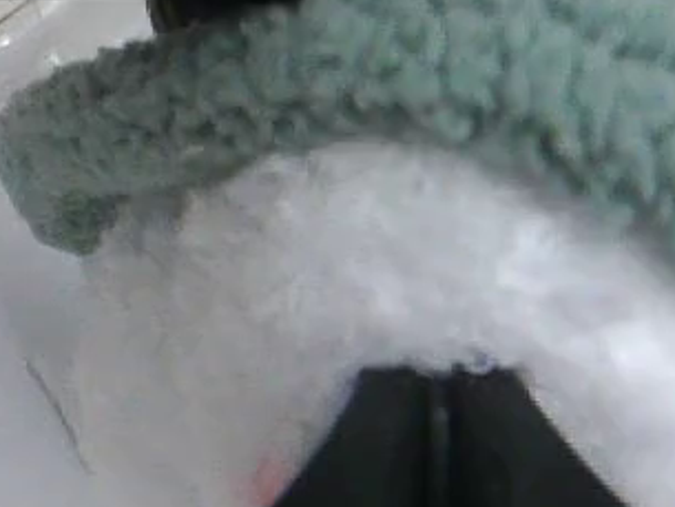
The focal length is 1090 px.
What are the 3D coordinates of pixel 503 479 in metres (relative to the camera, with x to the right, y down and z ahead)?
(0.013, 0.018, 0.089)

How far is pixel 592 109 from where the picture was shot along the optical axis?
0.101 metres

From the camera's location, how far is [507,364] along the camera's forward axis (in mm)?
111

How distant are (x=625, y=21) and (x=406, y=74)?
0.86 inches

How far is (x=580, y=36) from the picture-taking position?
10.4 cm

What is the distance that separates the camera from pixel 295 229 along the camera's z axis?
0.117m

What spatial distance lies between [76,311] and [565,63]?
0.663 feet

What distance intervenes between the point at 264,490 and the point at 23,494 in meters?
0.162

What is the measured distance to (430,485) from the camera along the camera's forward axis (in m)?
0.111

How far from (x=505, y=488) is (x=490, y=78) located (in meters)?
0.039

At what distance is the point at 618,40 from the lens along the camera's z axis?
103 millimetres

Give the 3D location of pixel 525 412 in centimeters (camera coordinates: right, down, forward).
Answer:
(1.7, 1.5, 10.0)

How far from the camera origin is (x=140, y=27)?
0.295 metres

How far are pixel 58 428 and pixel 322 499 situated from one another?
204 millimetres

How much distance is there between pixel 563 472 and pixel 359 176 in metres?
0.039

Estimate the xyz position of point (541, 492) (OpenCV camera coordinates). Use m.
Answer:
(0.016, 0.019, 0.086)

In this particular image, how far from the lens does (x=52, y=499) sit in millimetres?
274

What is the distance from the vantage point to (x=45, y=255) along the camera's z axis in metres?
0.284
